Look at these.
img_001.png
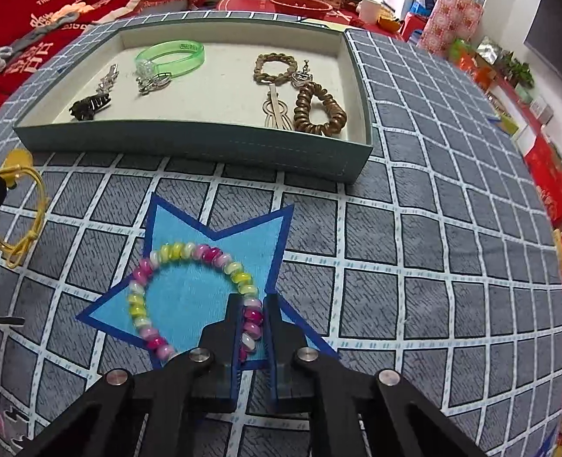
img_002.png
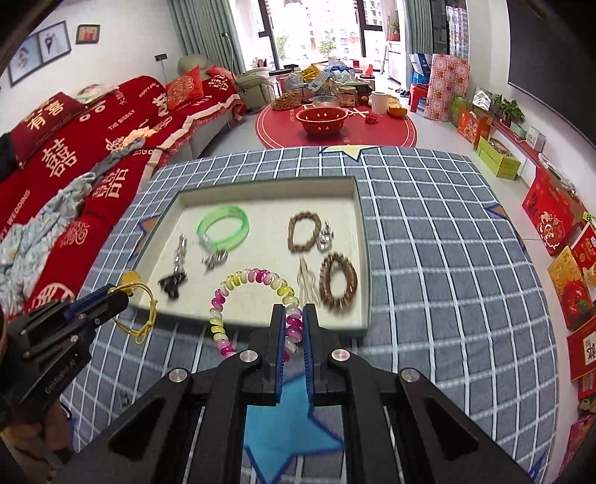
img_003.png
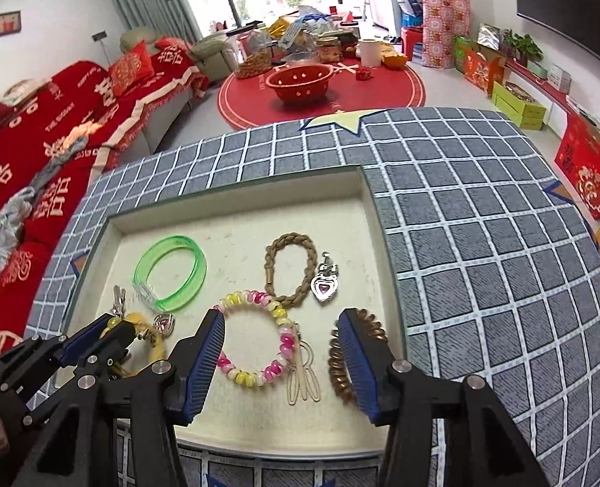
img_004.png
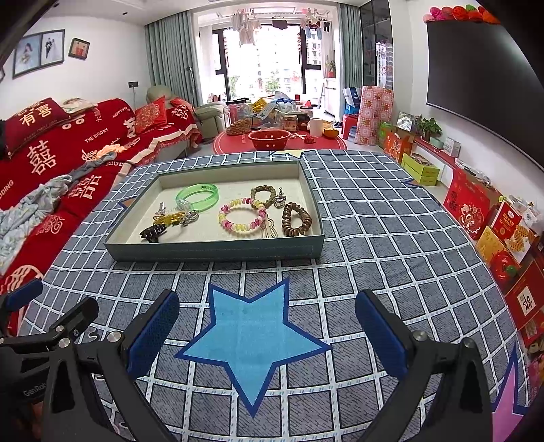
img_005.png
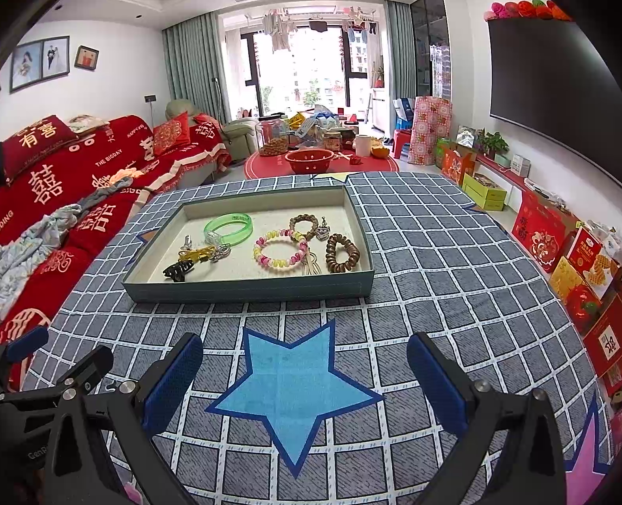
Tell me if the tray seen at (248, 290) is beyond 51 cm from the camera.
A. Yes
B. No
B
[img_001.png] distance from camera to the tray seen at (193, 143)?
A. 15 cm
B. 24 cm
A
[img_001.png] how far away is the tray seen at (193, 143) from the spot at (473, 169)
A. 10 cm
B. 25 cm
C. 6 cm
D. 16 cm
B
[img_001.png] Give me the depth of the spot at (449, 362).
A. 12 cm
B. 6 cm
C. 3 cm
A
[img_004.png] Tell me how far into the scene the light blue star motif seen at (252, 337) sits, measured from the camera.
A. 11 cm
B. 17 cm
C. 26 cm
B
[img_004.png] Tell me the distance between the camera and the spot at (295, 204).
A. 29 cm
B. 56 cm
A
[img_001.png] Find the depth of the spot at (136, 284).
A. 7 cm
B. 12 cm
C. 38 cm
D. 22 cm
B
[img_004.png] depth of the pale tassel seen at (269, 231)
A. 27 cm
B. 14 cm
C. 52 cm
A
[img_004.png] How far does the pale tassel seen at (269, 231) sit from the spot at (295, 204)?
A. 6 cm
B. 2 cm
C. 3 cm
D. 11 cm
A
